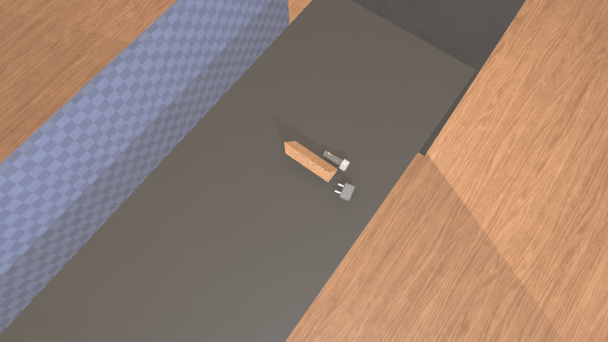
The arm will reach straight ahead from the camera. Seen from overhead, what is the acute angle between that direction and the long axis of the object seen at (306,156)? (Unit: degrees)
53
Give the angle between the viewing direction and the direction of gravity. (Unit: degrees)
21
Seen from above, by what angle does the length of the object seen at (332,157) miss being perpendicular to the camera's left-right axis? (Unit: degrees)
55
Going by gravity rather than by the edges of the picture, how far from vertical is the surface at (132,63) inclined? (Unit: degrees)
0
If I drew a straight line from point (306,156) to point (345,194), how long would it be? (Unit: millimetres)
130
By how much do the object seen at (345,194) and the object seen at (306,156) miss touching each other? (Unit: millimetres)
23
